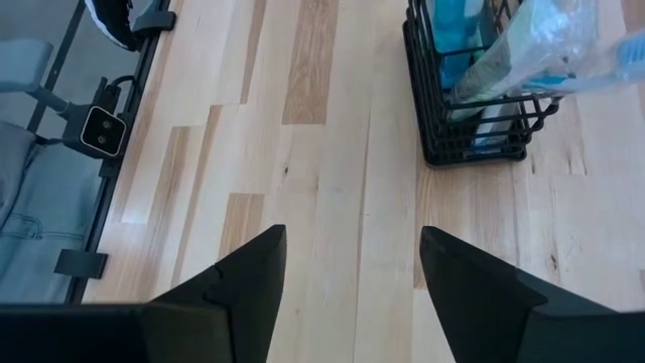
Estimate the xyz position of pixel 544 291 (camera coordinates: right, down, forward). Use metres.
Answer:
(0.043, 0.021, 0.063)

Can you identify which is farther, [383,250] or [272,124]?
[272,124]

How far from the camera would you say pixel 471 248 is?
8.6cm

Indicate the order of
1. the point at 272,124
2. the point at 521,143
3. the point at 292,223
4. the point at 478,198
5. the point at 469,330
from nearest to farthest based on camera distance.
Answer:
the point at 469,330, the point at 521,143, the point at 478,198, the point at 292,223, the point at 272,124

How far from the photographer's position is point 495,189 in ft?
0.882

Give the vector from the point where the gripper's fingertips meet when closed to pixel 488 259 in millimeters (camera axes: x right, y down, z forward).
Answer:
(30, 0, -30)

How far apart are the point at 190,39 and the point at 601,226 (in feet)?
1.493

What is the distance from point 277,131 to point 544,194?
24.3 cm

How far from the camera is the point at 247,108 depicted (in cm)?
35.1

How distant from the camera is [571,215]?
0.821 ft

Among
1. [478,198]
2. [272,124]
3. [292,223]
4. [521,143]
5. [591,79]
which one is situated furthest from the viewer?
[272,124]

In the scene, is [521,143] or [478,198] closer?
[521,143]

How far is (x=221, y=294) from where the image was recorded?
0.202ft

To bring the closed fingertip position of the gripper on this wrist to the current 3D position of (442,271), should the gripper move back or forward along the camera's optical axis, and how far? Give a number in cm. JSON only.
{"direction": "back", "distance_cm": 2.1}

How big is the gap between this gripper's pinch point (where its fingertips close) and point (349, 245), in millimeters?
177

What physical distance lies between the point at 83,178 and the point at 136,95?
0.333 meters

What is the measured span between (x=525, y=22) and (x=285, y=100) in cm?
26.0

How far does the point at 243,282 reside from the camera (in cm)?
6.7

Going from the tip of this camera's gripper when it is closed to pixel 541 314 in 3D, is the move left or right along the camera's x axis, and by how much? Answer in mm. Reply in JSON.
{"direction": "right", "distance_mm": 27}

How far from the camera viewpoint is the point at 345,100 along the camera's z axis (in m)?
0.327

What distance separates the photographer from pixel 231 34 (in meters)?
0.389

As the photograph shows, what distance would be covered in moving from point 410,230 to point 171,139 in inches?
10.66

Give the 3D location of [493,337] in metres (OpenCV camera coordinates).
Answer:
(0.036, 0.032, 0.067)

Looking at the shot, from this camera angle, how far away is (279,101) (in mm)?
344

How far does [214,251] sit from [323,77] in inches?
8.11

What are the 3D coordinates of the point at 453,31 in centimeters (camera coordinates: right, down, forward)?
(9.2, -10.6, 22.7)

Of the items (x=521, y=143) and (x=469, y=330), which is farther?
(x=521, y=143)
